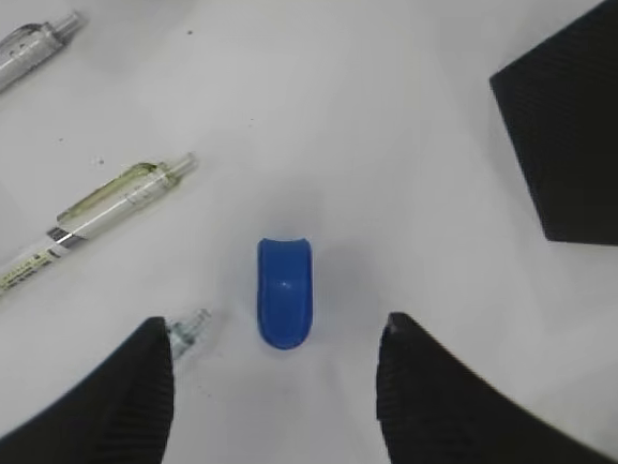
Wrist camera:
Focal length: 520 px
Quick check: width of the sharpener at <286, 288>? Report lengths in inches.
About 0.8 inches.
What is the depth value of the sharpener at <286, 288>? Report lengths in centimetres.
About 18.2 centimetres.
